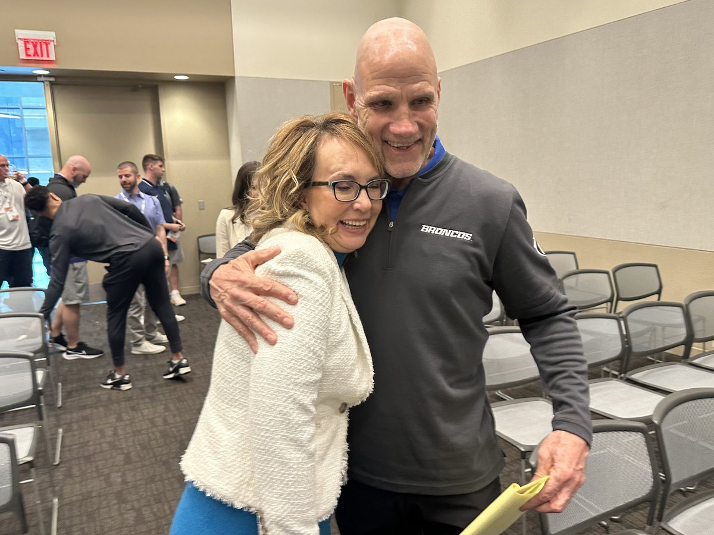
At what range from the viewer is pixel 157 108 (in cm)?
661

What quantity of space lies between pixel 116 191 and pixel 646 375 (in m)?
6.30

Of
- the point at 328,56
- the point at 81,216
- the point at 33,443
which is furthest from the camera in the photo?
the point at 328,56

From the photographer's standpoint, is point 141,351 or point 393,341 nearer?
point 393,341

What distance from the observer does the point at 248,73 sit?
646 centimetres

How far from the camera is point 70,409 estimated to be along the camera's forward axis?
356cm

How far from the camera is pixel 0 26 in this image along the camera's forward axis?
17.2ft

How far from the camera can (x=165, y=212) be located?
5.64 m

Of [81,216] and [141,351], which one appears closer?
[81,216]

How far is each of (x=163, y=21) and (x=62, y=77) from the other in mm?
1411

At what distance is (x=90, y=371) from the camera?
4.24 metres

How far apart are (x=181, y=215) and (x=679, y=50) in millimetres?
5734

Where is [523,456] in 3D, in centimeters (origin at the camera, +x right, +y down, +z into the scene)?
(72, 82, 214)

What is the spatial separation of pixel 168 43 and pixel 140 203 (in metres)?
2.34

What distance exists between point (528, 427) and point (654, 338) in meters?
1.19

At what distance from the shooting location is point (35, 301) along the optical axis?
349 cm

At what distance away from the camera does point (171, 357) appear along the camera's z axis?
454 centimetres

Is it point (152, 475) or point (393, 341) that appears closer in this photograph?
point (393, 341)

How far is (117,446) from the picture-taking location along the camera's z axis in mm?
3080

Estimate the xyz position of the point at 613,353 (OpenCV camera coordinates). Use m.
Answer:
(1.45, 0.49, 2.80)

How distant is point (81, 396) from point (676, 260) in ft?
16.0

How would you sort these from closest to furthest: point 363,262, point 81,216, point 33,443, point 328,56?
point 363,262, point 33,443, point 81,216, point 328,56

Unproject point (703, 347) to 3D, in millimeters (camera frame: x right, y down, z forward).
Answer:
(2609, 602, 3711)
